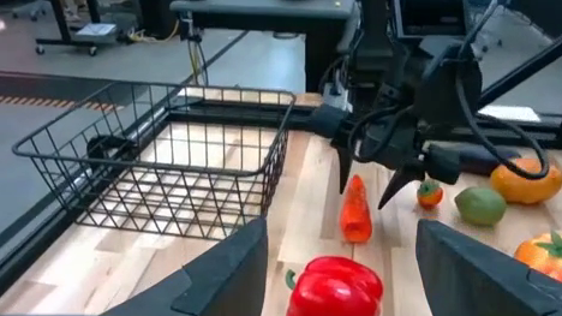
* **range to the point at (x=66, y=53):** 417.3 centimetres.
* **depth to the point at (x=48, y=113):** 294.9 centimetres.
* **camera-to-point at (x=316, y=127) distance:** 46.9 centimetres.
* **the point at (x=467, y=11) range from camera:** 38.2 centimetres.
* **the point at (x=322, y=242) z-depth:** 47.4 centimetres.
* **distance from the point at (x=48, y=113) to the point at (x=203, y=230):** 294.8 centimetres.
